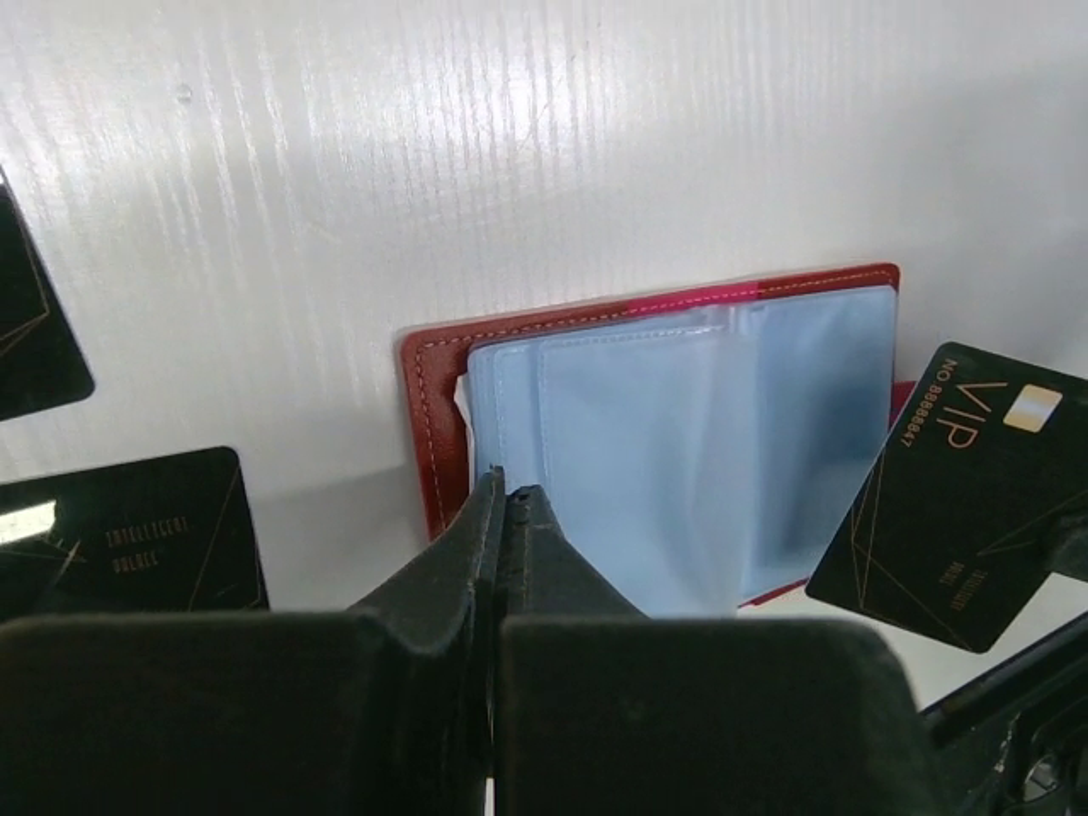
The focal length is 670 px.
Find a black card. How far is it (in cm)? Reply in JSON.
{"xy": [43, 369], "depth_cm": 12.2}
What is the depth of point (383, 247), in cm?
14.3
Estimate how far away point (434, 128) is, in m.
0.141
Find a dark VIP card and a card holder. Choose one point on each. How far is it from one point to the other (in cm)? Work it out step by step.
Dark VIP card: at (939, 553), depth ≈ 17.9 cm
Card holder: at (701, 442), depth ≈ 18.5 cm
Difference across the image ≈ 7.1 cm
Depth difference = 18.5 - 17.9 = 0.6 cm
Total distance = sqrt(difference across the image^2 + depth difference^2) = sqrt(7.1^2 + 0.6^2) = 7.1 cm
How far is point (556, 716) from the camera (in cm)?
3.0
